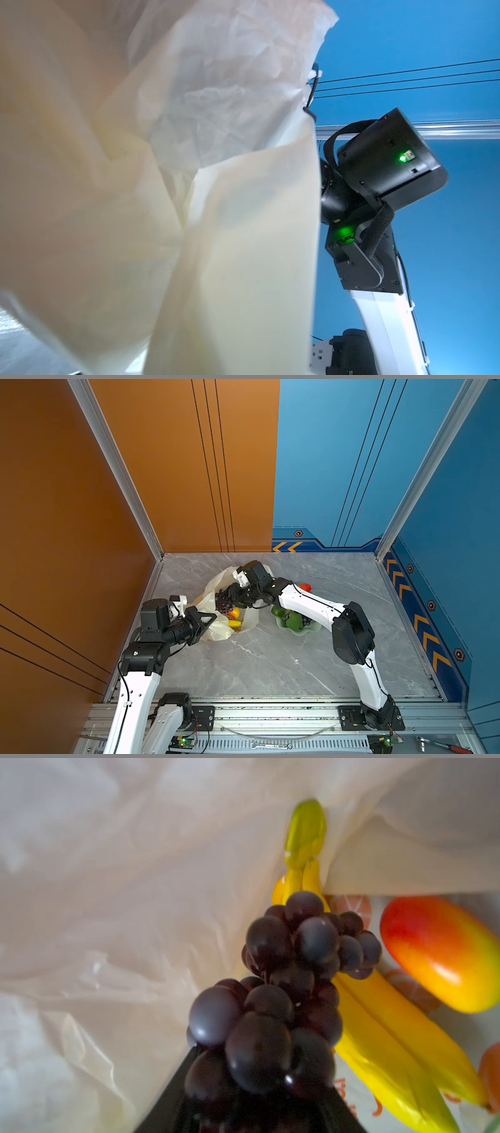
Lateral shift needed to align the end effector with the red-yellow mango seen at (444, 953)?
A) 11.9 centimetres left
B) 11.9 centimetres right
B
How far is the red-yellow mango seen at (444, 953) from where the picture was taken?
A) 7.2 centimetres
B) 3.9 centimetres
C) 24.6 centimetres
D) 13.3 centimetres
D
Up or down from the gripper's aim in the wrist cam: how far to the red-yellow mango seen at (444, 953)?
1.7 centimetres up
